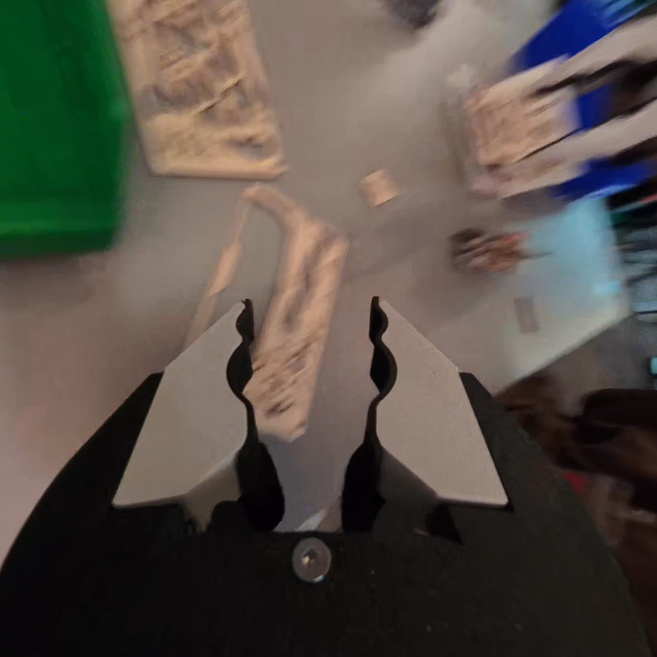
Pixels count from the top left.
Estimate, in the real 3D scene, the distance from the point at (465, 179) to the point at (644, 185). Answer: The Euclidean distance from the point at (465, 179) to the point at (644, 185) measures 1.62 metres.
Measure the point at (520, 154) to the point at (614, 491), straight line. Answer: Measured in 3D, the distance from the point at (520, 154) to the point at (614, 491) is 0.43 metres.
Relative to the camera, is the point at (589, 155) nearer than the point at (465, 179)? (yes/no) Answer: Yes.
